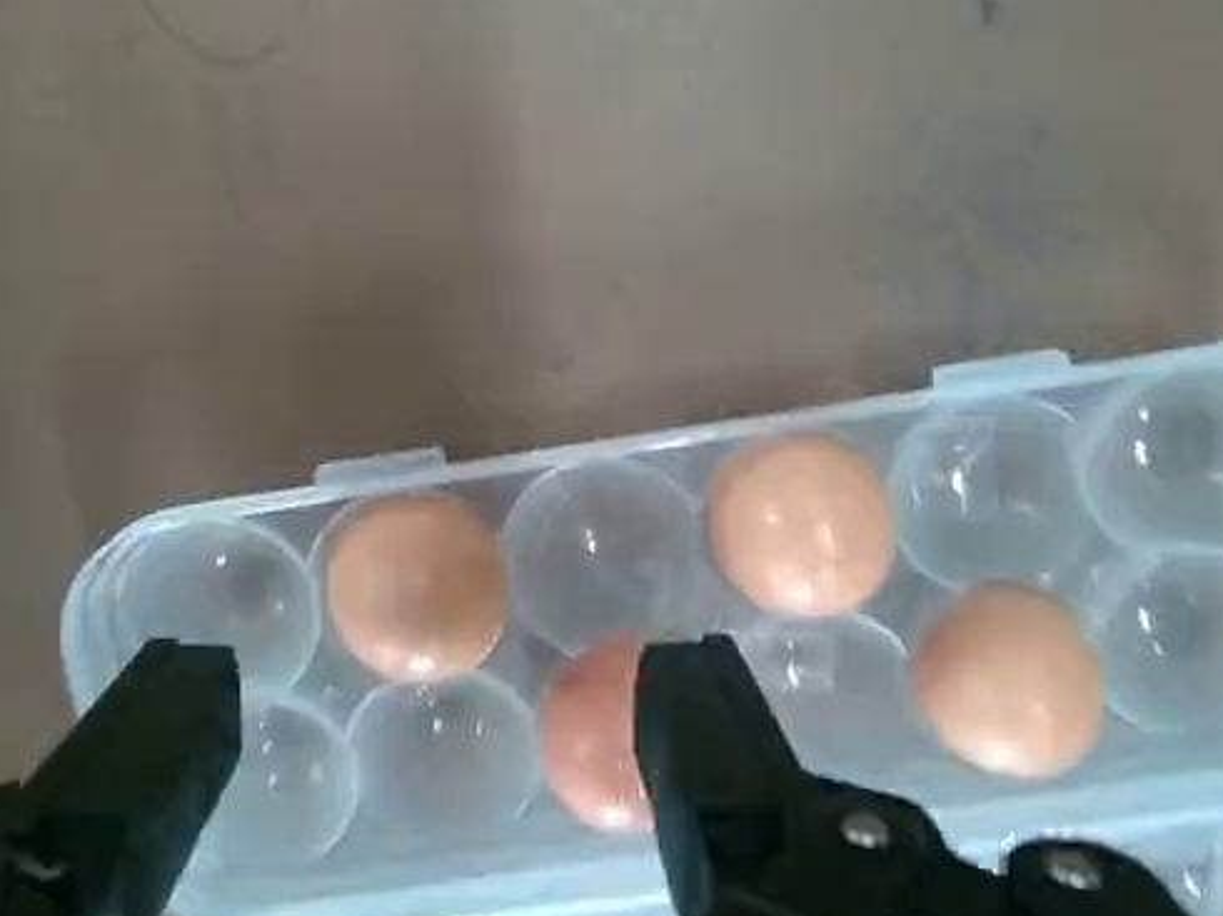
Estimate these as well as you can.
- the brown-orange egg located at [418, 597] physical width (centimetres): 4.0
- the brown-orange egg located at [418, 597] depth from viewpoint (centimetres): 21.4
